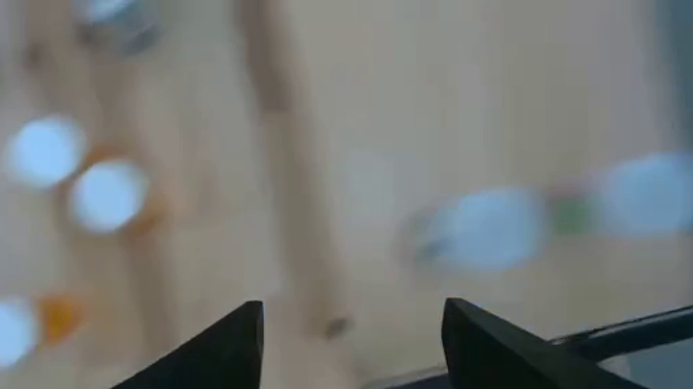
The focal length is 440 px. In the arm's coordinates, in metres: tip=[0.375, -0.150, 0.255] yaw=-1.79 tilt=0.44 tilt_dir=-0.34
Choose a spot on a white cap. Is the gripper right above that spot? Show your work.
White cap: pixel (109, 190)
Going straight down, the gripper lands at: (309, 293)
Offset right in the image ≈ -0.140 m
Offset up in the image ≈ 0.072 m
Image right, in the arm's axes = (cos(yaw), sin(yaw)) = (cos(-1.79), sin(-1.79)) = (-0.217, -0.976)
Image up, in the arm's axes = (-sin(yaw), cos(yaw)) = (0.976, -0.217)
Move = offset right × image right + offset up × image up = -0.140 × (-0.217, -0.976) + 0.072 × (0.976, -0.217) = (0.101, 0.121) m
Target = tip + move = (0.375, -0.150) + (0.101, 0.121) = (0.476, -0.029) m
Length of the move = √(0.101² + 0.121²) = 0.158 m
Lined up (within 0.02 m)? 0.158 ≥ 0.02, so no
